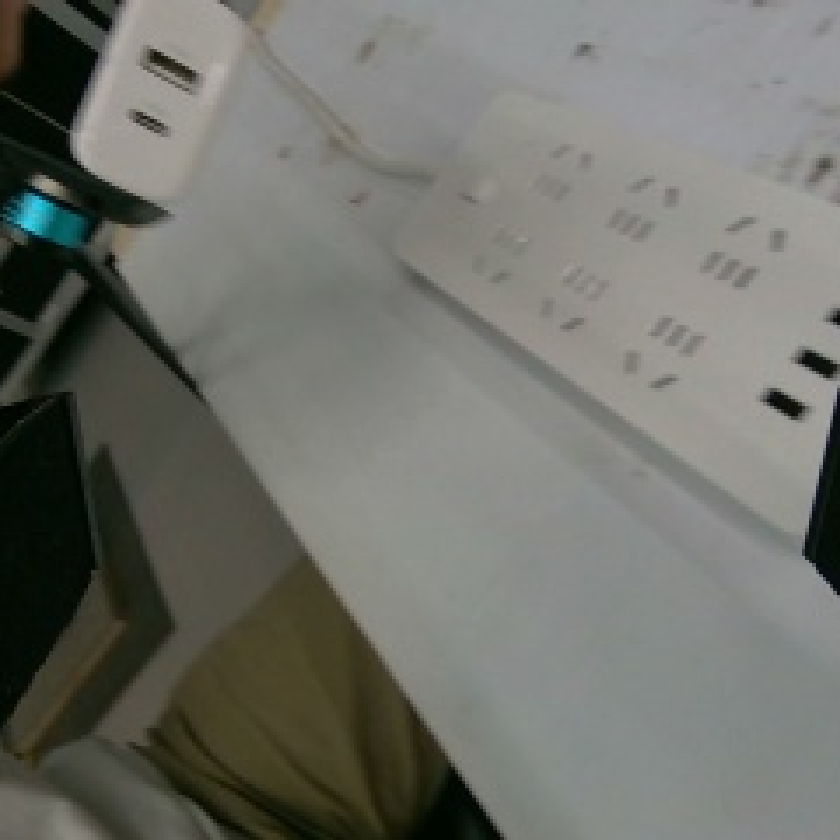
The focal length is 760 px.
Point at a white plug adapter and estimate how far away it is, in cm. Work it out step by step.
Pixel: (176, 43)
Edge pixels: (99, 65), (215, 114)
Span in the image = √((215 - 99)² + (114 - 65)²) = 126 px
True span ≈ 2.7 cm
Depth = focal length × true span / span in the image = 760 × 2.7 / 126 = 16.3 cm
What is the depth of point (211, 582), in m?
1.398
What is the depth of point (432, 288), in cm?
36.3
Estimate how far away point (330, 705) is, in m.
0.475
